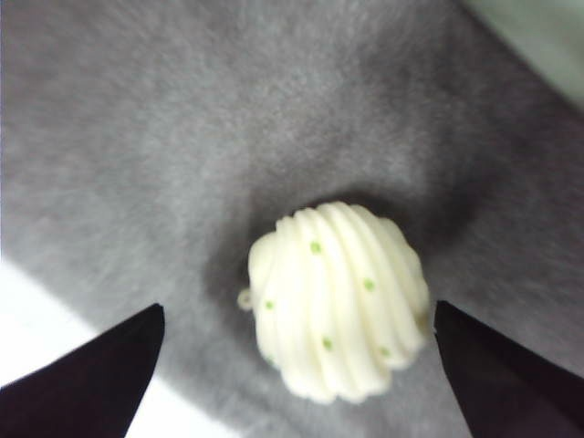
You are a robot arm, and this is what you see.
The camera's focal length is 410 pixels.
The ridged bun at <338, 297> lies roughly 2.2 cm from the fingertips.
